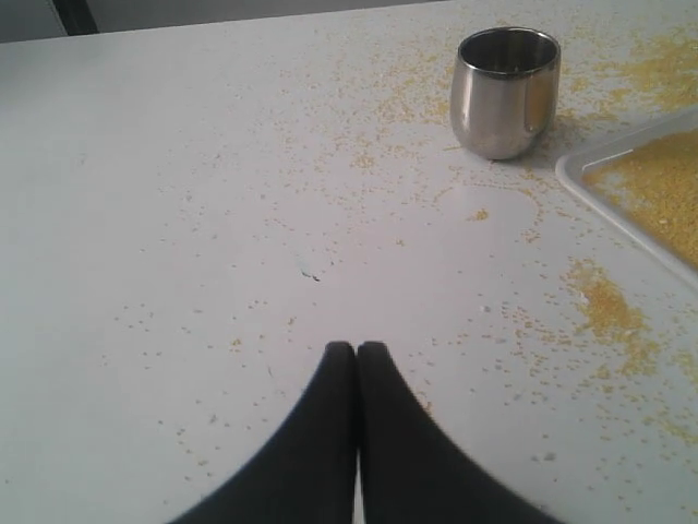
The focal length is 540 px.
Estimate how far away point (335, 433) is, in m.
0.080
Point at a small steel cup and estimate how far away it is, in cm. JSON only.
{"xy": [513, 84], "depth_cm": 35.1}
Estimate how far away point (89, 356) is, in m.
0.301
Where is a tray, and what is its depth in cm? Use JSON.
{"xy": [590, 157], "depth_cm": 38.1}
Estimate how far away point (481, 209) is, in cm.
36.2
